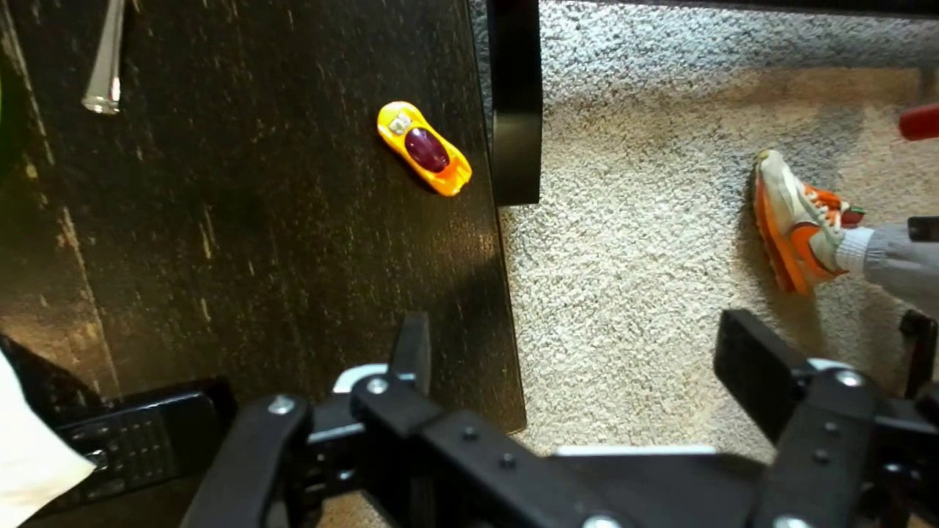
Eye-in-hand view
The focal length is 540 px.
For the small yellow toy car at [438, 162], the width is 3 cm.
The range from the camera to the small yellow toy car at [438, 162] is 37 cm.
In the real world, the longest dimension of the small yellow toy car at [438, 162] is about 8 cm.
